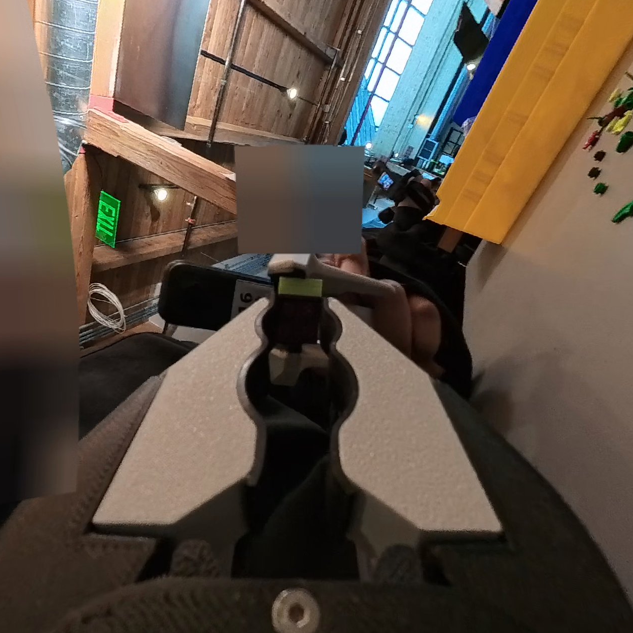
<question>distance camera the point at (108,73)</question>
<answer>about 2.43 meters</answer>
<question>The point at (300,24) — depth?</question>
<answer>about 4.61 meters</answer>
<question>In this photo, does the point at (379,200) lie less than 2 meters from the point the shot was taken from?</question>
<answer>no</answer>
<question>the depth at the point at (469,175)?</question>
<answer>about 0.52 meters</answer>
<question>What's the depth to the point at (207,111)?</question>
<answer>about 4.15 meters</answer>
